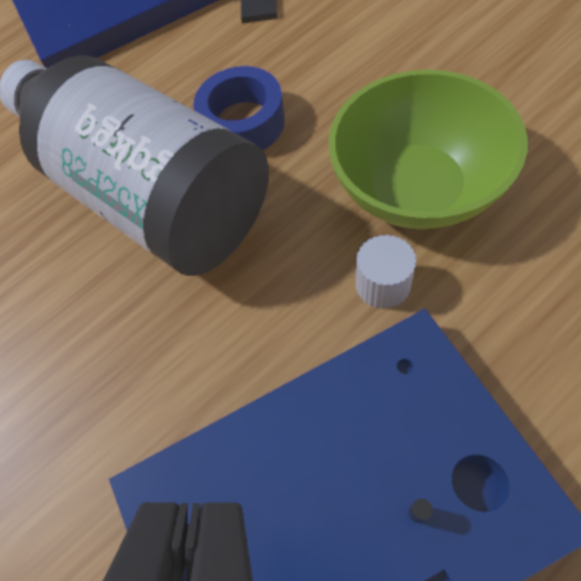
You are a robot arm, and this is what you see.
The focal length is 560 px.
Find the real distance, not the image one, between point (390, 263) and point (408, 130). approx. 9 centimeters
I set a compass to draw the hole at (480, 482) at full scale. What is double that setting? approx. 2 centimeters
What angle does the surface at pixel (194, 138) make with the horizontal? approx. 15 degrees
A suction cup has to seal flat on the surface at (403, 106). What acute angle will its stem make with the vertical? approx. 63 degrees
